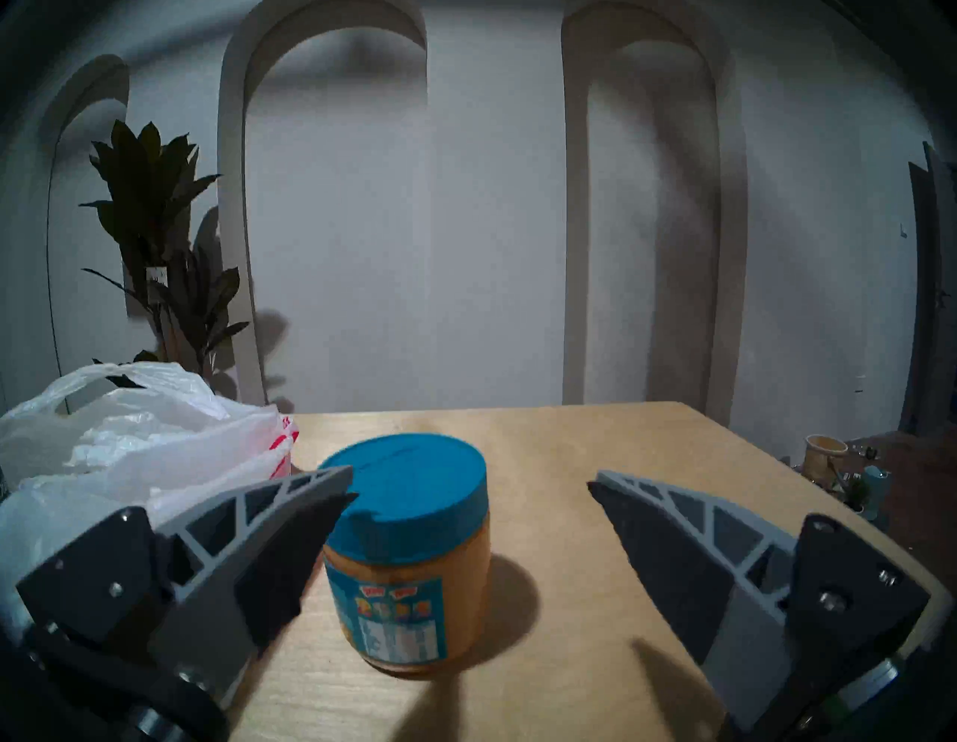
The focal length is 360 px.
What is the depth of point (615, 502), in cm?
9.5
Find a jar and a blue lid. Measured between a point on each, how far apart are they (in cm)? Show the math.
Jar: pixel (406, 552), depth ≈ 12.4 cm
Blue lid: pixel (420, 503), depth ≈ 13.0 cm
Offset in the image plane ≈ 1.6 cm
Depth offset = 13.0 - 12.4 = 0.6 cm
Total distance = √(offset in the image plane² + depth offset²) = √(1.6² + 0.6²) = 1.7 cm
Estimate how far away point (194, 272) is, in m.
1.194
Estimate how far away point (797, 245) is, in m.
1.377
